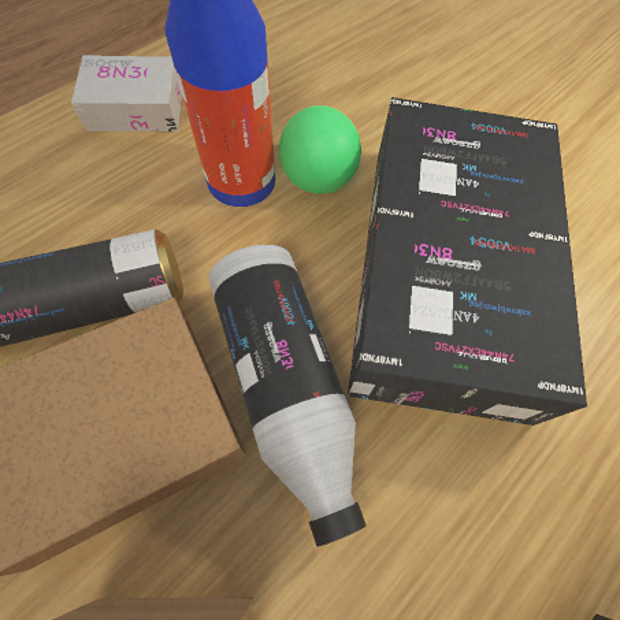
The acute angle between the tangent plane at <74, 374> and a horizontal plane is 0°.
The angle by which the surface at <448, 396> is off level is 90°.
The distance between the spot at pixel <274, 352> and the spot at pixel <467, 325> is 117 mm.
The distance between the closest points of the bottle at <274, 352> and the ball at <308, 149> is 69 mm.
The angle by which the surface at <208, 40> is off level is 66°.
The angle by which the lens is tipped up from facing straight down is 25°.
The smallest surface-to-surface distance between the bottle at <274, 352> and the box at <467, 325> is 7 mm.
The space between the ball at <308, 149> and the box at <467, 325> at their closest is 16 mm.
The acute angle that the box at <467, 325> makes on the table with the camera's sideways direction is 81°.
